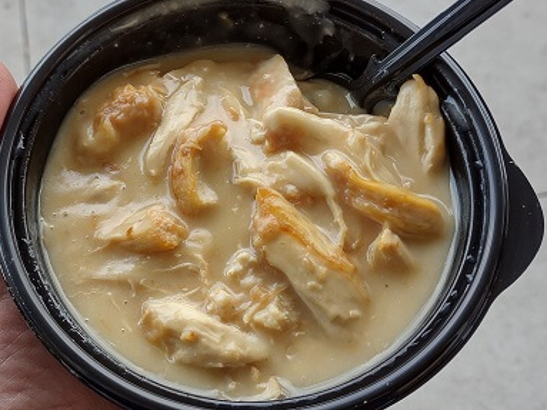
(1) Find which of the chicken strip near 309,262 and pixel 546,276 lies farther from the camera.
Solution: pixel 546,276
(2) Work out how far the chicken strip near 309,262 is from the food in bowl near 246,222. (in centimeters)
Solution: 2.8
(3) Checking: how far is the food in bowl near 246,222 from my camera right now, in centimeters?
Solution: 40.0
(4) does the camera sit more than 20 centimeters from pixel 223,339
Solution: yes
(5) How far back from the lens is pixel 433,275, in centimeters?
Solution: 39.7
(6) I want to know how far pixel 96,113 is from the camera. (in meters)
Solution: 0.426
